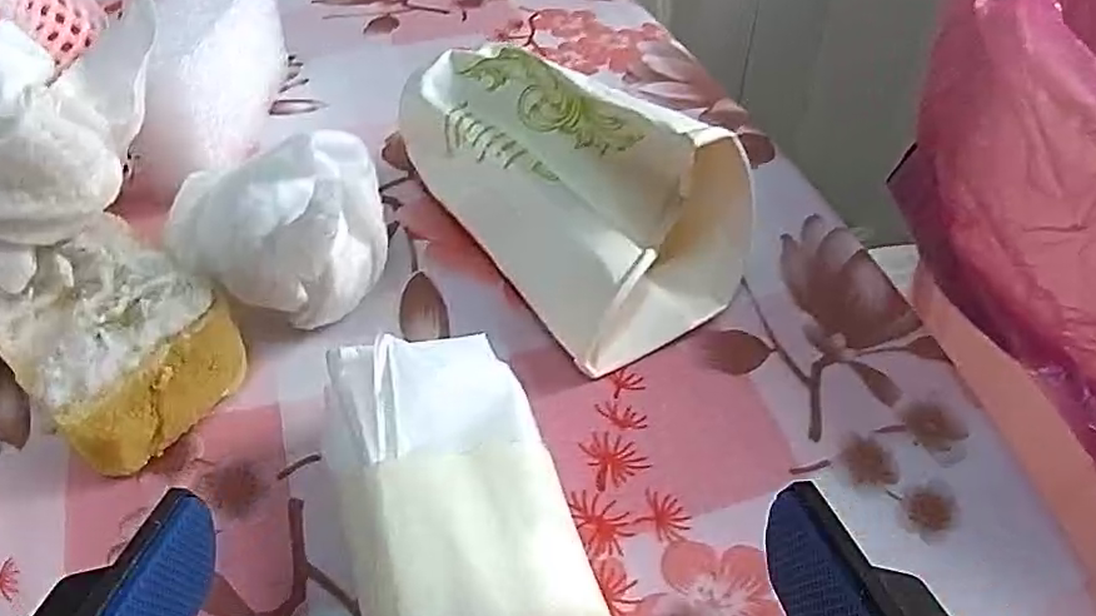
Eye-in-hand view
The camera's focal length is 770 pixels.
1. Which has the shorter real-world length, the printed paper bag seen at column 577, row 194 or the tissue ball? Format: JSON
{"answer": "tissue ball"}
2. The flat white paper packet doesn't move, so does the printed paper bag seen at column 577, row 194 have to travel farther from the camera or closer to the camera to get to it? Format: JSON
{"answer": "closer"}
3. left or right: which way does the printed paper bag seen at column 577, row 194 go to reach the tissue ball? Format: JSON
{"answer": "left"}
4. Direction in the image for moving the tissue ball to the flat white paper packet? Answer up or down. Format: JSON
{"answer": "down"}
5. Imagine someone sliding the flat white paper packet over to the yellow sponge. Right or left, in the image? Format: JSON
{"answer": "left"}
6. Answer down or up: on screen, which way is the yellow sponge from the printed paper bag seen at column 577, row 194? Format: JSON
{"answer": "down"}
